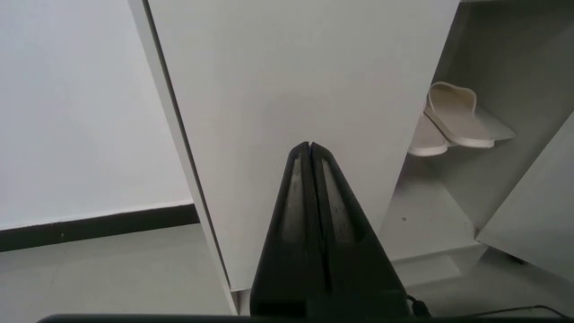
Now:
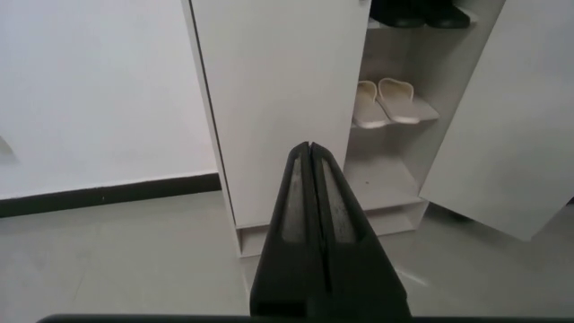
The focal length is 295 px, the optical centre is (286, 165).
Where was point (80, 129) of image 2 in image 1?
[18, 152]
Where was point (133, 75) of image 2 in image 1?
[83, 79]
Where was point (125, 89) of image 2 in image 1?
[74, 98]
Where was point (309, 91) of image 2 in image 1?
[345, 107]
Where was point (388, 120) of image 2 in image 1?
[448, 143]
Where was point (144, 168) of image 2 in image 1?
[112, 198]
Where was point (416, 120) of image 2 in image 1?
[490, 143]
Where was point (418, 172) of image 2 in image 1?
[474, 208]
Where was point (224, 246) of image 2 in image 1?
[215, 302]
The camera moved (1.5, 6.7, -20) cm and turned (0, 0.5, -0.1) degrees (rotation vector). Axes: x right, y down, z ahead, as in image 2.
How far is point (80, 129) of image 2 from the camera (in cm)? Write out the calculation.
In image 1: (18, 152)
Lens distortion: small
With the camera's turn undone = (18, 152) rotated by (0, -0.5, 0.1) degrees = (13, 151)
Disparity in x = 13 - 80 = -67 px
Pixels from centre = 13 - 286 = -273 px
Depth = (focal length * move right - pixels from centre * move ahead) / disparity = (295 * 1.5 - (-273) * (-20)) / (-67) = (442.5 - 5460) / (-67) = -5017.5 / (-67) = 74.9 cm
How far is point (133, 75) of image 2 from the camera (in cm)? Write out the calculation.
In image 1: (83, 79)
Lens distortion: small
With the camera's turn undone = (83, 79) rotated by (0, -0.5, 0.1) degrees = (79, 78)
Disparity in x = 79 - 133 = -54 px
Pixels from centre = 79 - 286 = -207 px
Depth = (focal length * move right - pixels from centre * move ahead) / disparity = (295 * 1.5 - (-207) * (-20)) / (-54) = (442.5 - 4140) / (-54) = -3697.5 / (-54) = 68.5 cm
